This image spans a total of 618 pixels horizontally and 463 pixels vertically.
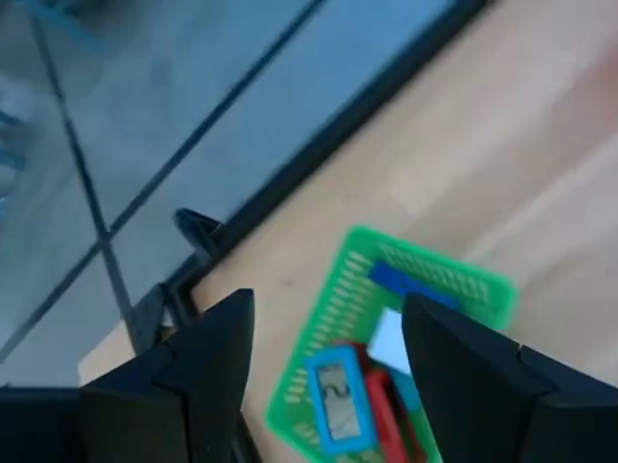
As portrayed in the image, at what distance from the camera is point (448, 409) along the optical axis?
0.082 metres

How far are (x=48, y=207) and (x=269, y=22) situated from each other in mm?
1656

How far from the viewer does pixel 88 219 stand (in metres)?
2.109

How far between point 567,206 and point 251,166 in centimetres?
141.0

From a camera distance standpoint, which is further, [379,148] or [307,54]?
[307,54]

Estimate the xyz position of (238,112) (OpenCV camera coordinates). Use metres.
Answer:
(-0.298, -0.502, 1.748)

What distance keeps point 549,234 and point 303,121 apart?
134.2 cm

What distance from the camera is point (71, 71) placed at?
2.716 metres

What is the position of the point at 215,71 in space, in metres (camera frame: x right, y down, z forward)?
(-0.434, -0.742, 1.911)

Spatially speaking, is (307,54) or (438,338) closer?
(438,338)

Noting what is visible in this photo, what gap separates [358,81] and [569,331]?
1.340 m

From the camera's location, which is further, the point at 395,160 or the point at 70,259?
the point at 70,259

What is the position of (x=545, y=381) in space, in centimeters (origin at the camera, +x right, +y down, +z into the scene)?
(3.5, 2.2, 6.3)

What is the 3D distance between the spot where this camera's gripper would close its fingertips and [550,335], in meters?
0.221

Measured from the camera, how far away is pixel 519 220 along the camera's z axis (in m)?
0.296

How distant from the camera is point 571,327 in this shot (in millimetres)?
264

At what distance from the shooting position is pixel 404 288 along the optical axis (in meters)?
0.286

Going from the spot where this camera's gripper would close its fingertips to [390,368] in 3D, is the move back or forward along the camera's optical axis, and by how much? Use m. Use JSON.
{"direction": "forward", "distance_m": 0.182}

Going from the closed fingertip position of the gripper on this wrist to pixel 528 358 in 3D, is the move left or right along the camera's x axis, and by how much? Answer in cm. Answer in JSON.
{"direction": "right", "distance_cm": 3.2}

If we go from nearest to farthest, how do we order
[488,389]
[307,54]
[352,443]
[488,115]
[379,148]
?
[488,389]
[352,443]
[488,115]
[379,148]
[307,54]

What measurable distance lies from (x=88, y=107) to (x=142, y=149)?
2.450 feet

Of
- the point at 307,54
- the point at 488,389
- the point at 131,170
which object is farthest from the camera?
the point at 131,170

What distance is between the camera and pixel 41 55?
9.991ft

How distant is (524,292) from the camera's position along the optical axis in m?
0.281

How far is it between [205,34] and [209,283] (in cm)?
196.4

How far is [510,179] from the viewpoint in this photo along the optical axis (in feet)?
1.007

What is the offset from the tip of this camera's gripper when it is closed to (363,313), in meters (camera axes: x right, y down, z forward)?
(0.037, 0.043, 0.216)
